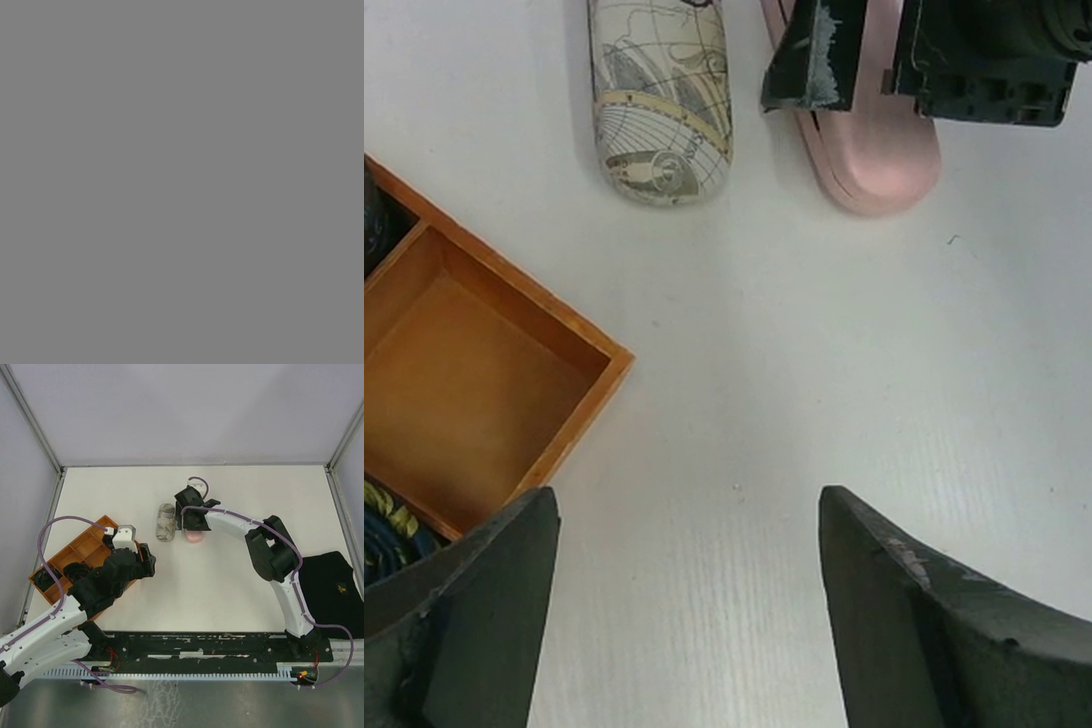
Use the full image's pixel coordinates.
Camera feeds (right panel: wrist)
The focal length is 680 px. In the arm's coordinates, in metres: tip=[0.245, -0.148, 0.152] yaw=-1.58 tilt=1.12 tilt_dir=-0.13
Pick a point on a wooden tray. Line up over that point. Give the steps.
Wooden tray: pixel (444, 384)
Where the gripper would land: (606, 535)
Error right in the picture ≈ -0.068 m
Error up in the picture ≈ 0.059 m
Picture right, in the arm's axes = (cos(yaw), sin(yaw)) = (cos(-1.58), sin(-1.58)) = (-0.009, -1.000)
Picture up, in the arm's axes = (-sin(yaw), cos(yaw)) = (1.000, -0.009)
Move = error right · picture right + error up · picture up = -0.068 · (-0.009, -1.000) + 0.059 · (1.000, -0.009) = (0.060, 0.067) m
Target = tip + move = (0.245, -0.148) + (0.060, 0.067) = (0.305, -0.081) m
Length of the move = √(0.060² + 0.067²) = 0.090 m
Lined up already (within 0.02 m)? 0.090 ≥ 0.02, so no
